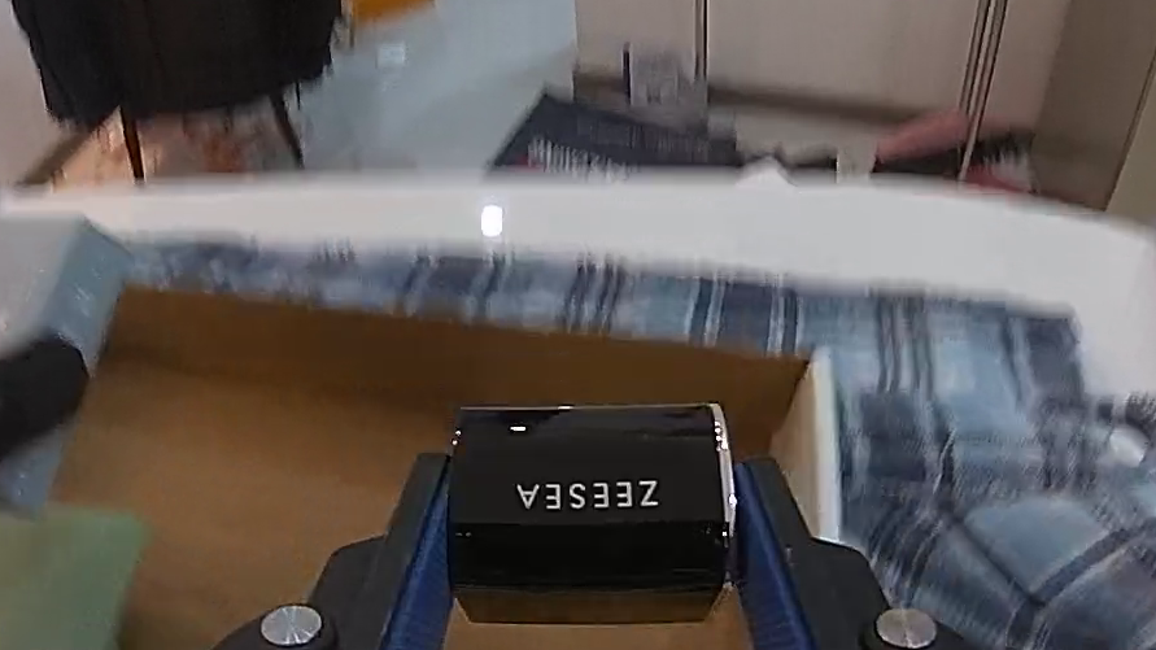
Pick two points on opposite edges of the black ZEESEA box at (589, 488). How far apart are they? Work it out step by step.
Real span ≈ 3.2 cm
Edges: (589, 406), (589, 622)
Span in pixels = 622 - 406 = 216 px
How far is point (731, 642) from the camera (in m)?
0.17
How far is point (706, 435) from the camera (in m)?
0.12
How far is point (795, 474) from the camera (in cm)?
17.2
